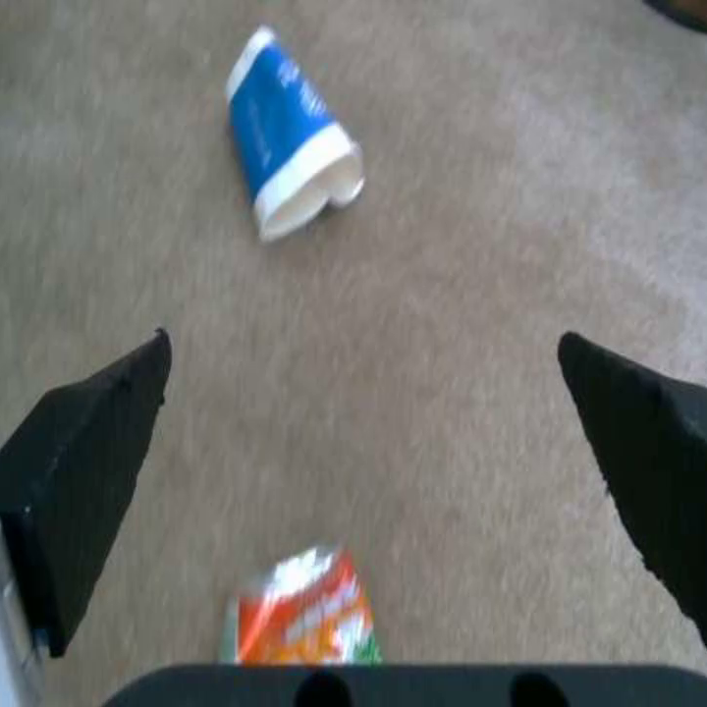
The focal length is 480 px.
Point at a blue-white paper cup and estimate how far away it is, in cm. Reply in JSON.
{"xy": [289, 146], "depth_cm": 37.4}
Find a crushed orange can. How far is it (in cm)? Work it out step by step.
Position in the image: (304, 614)
Opposite edges: (228, 608), (370, 603)
Span in the image = sqrt((370 - 228)^2 + (608 - 603)^2) = 142 px
Physical span: about 8.0 cm
Depth = focal length * physical span / span in the image = 480 * 8.0 / 142 = 27.0 cm
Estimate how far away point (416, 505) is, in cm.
33.4
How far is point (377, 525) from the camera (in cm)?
32.3
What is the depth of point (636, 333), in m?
0.439
